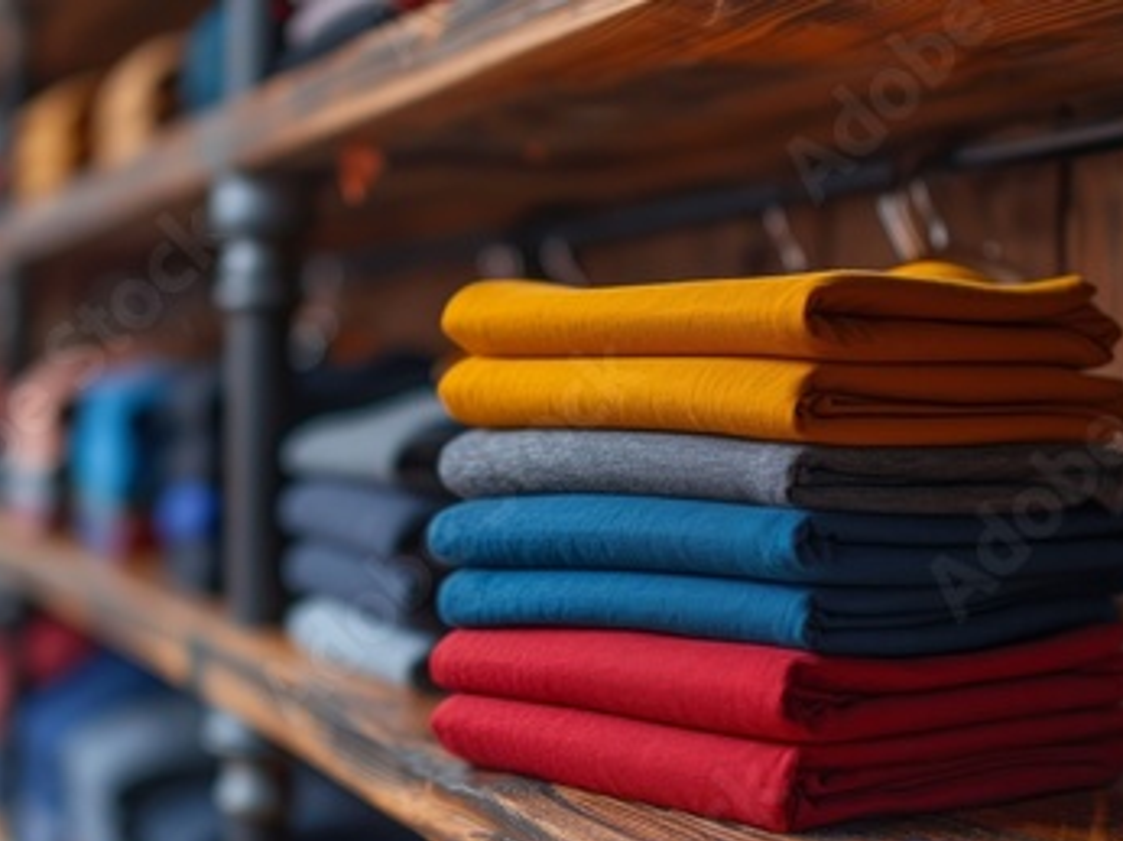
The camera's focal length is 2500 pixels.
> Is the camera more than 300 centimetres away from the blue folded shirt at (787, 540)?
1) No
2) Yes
1) No
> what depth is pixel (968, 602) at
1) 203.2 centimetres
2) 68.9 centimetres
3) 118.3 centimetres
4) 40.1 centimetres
3) 118.3 centimetres
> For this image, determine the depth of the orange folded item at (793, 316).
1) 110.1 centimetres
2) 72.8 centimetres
1) 110.1 centimetres
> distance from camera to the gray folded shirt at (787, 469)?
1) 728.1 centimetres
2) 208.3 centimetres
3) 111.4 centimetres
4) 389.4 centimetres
3) 111.4 centimetres
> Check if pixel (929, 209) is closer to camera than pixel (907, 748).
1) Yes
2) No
2) No
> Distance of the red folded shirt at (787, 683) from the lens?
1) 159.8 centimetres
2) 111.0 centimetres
2) 111.0 centimetres
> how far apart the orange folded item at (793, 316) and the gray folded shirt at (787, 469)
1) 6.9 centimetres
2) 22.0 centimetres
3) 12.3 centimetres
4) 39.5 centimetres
1) 6.9 centimetres
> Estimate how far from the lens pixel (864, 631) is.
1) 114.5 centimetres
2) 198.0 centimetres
1) 114.5 centimetres
